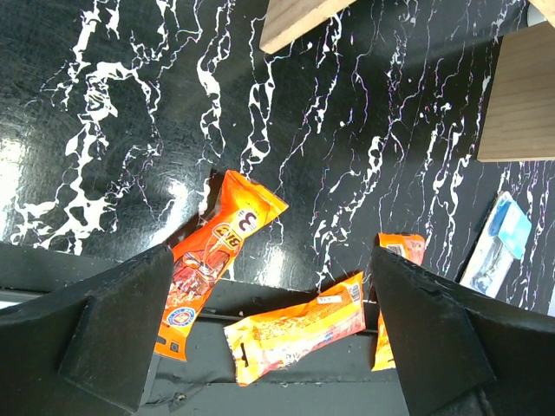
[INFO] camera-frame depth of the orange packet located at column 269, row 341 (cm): 34.6
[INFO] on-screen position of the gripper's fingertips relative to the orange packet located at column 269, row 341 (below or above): above
